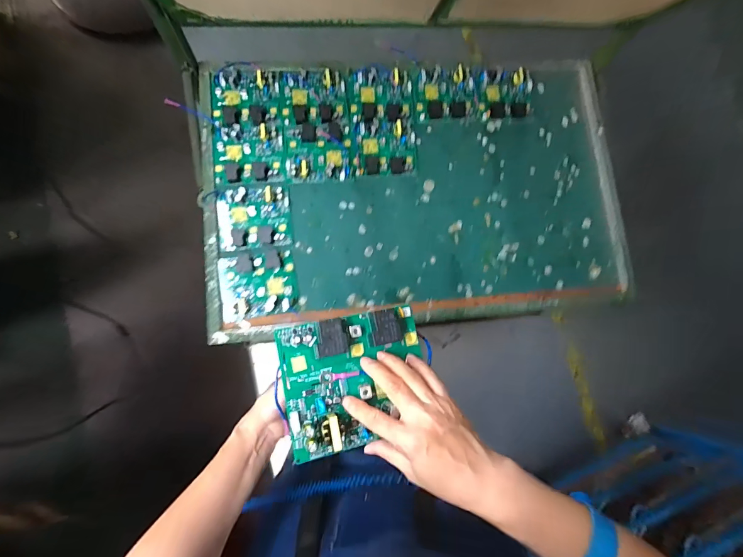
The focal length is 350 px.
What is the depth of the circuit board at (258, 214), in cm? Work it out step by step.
Endpoints: (216, 215), (290, 215)
Actual span ≈ 13.6 cm
Apparent span = 290 - 216 = 74 px
Depth = focal length × actual span / apparent span = 350 × 13.6 / 74 = 64.3 cm
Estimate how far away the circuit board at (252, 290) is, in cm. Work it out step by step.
Endpoints: (220, 289), (295, 278)
Actual span ≈ 13.9 cm
Apparent span = √((295 - 220)² + (289 - 278)²) = 76 px
Depth = focal length × actual span / apparent span = 350 × 13.9 / 76 = 64.0 cm
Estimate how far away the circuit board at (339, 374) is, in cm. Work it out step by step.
Endpoints: (281, 381), (423, 354)
Actual span ≈ 12.9 cm
Apparent span = √((423 - 281)² + (381 - 354)²) = 145 px
Depth = focal length × actual span / apparent span = 350 × 12.9 / 145 = 31.1 cm
